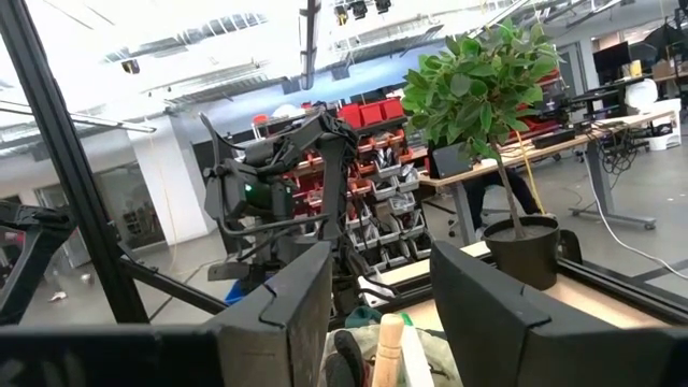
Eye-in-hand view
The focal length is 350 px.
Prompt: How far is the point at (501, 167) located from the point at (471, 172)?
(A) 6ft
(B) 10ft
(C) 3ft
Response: (A) 6ft

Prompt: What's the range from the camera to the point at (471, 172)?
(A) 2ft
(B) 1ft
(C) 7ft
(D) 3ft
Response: (C) 7ft

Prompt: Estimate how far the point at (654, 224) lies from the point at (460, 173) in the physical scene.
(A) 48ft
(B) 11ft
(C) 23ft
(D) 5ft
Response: (D) 5ft

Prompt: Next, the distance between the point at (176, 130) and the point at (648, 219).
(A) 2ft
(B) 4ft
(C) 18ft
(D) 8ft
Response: (C) 18ft

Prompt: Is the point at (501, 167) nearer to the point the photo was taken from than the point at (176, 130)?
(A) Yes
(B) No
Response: (A) Yes

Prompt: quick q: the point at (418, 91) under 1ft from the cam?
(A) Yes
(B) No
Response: (B) No

